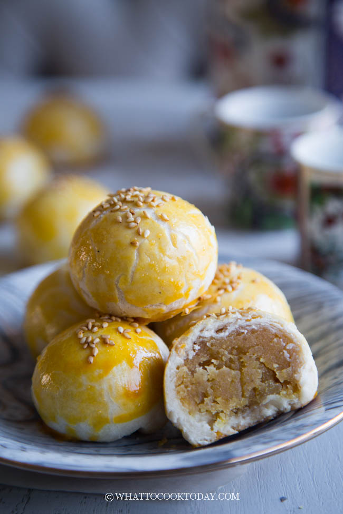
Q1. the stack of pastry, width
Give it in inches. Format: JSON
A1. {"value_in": 4.1}

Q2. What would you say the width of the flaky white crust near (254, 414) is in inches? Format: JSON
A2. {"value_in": 2.1}

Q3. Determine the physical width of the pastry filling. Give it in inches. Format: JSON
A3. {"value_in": 1.7}

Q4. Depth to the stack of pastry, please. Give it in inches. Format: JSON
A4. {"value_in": 12.9}

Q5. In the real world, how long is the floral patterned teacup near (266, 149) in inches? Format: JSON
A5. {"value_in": 3.3}

